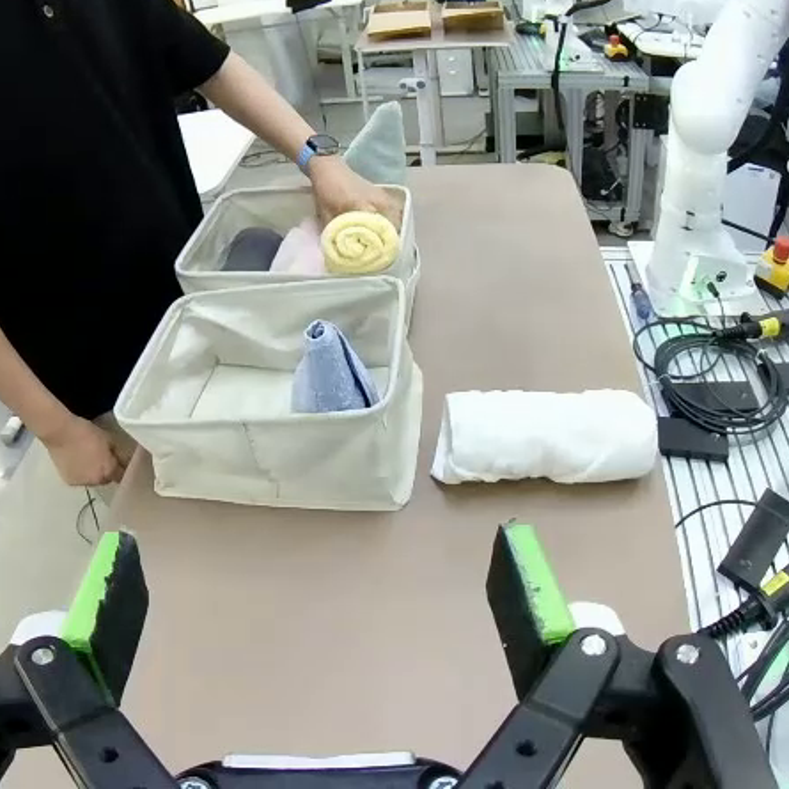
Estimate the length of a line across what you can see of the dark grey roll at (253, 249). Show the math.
Physical span: about 7.6 cm
Edges: (227, 249), (279, 249)
Span in pixels = 279 - 227 = 52 px
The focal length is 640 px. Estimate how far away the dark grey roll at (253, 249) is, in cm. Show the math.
Distance = focal length * physical span / span in pixels = 640 * 7.6 / 52 = 93.5 cm
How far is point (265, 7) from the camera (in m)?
3.184
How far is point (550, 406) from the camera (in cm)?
59.2
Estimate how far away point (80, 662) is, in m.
0.098
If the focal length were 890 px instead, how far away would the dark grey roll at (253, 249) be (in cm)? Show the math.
Distance = focal length * physical span / span in pixels = 890 * 7.6 / 52 = 130.1 cm
